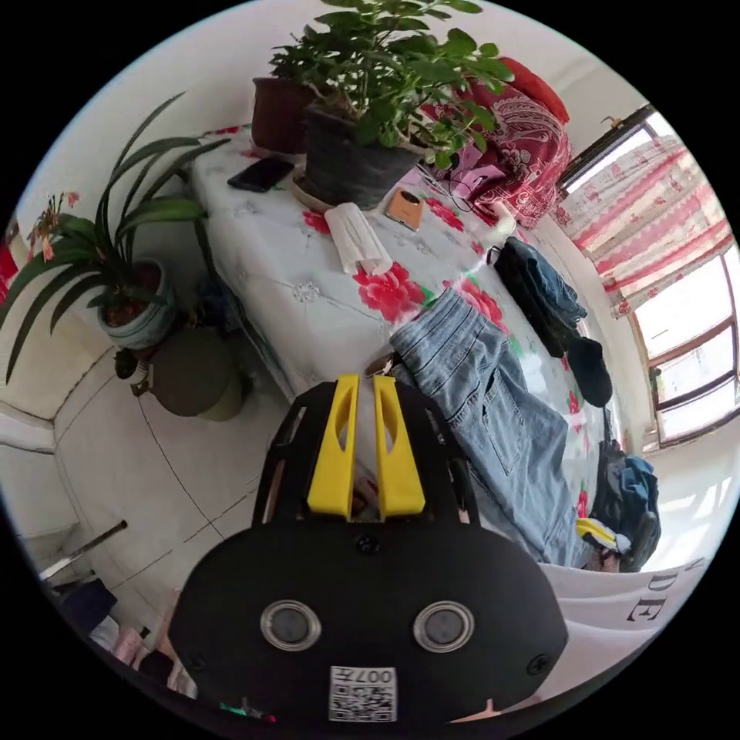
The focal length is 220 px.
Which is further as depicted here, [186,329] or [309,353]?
[186,329]

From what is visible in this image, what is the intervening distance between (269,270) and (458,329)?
311 mm

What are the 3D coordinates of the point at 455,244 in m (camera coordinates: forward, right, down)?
(0.530, 0.232, -0.374)

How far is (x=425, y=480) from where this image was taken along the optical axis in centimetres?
6.8

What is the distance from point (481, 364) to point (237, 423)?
1.13 m

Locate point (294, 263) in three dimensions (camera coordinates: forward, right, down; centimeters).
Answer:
(30.1, -12.5, -17.6)

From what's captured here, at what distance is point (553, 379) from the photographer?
576 millimetres

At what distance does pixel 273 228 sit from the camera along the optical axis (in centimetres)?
30.3

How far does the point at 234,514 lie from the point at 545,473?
128.7cm

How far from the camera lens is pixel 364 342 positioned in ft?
1.02

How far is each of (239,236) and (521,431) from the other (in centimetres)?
65.1

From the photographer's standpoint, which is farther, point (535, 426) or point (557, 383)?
point (557, 383)

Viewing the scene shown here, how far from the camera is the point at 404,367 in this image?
27.9cm

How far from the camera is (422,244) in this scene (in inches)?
18.00

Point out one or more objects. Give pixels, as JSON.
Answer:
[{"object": "dark pot", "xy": [351, 166]}]

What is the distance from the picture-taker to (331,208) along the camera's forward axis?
34.3cm

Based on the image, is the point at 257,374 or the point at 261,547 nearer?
the point at 261,547

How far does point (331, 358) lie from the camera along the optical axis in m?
0.29
